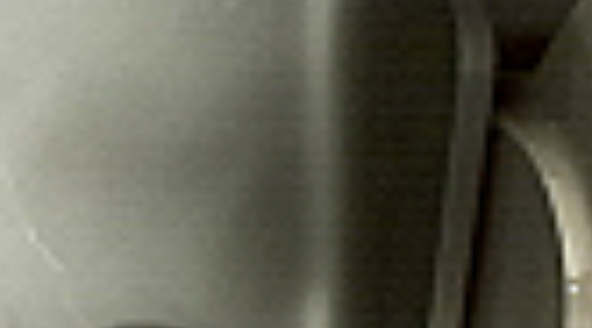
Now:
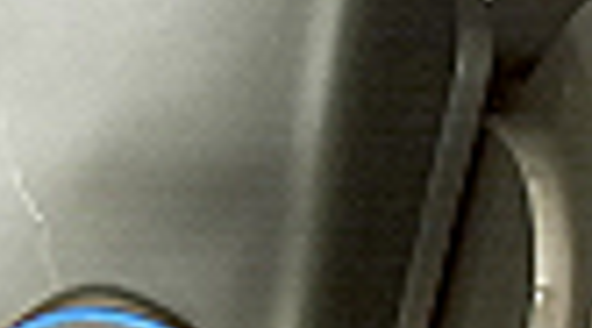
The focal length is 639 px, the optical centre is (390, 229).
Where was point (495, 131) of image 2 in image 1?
[507, 131]
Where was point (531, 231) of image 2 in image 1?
[555, 232]
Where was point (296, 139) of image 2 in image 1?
[303, 154]
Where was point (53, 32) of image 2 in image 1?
[44, 81]
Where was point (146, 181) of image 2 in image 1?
[159, 218]
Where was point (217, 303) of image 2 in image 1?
[246, 327]
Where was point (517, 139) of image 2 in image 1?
[531, 136]
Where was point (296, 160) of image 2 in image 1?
[306, 175]
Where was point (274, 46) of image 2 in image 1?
[269, 63]
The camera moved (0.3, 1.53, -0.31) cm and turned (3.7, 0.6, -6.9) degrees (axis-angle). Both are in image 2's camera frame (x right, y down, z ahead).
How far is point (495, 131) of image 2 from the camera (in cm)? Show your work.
Match in image 1: (507, 131)
Lens distortion: small
Without the rotation = (507, 131) rotated by (-3.7, -0.6, 6.9) degrees = (508, 187)
Shift in y = 187 - 131 = 56 px
Pixels from centre = 187 - 229 = -42 px
Depth = (focal length · move down - pixels from centre · move ahead) / shift = (639 · 1.53 - (-42) · (-0.31)) / 56 = (977.67 - 13.02) / 56 = 964.65 / 56 = 17.2 cm
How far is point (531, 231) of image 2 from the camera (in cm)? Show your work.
Match in image 1: (555, 232)
Lens distortion: small
Without the rotation = (555, 232) rotated by (-3.7, -0.6, 6.9) degrees = (544, 293)
Shift in y = 293 - 231 = 62 px
Pixels from centre = 293 - 229 = 64 px
Depth = (focal length · move down - pixels from centre · move ahead) / shift = (639 · 1.53 - 64 · (-0.31)) / 62 = (977.67 - (-19.84)) / 62 = 997.51 / 62 = 16.1 cm
